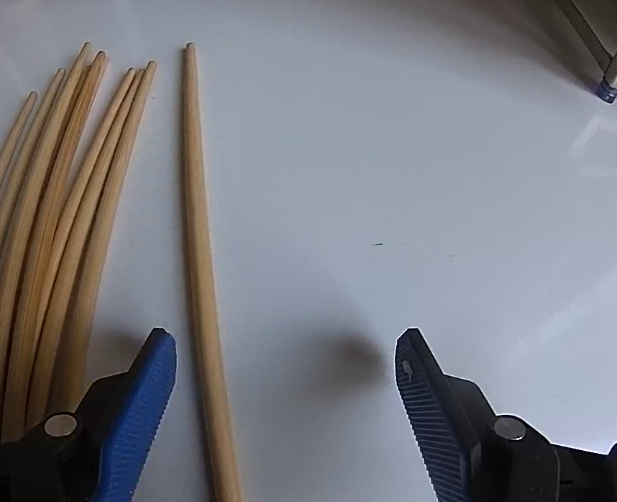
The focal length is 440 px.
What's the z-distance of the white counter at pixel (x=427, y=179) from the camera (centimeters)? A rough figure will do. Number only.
16
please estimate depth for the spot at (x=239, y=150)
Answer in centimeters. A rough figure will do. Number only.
17
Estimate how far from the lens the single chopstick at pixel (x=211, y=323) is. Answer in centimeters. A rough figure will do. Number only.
13
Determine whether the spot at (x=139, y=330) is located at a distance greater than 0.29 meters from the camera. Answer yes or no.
No.
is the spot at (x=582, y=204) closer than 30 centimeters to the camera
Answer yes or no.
Yes.
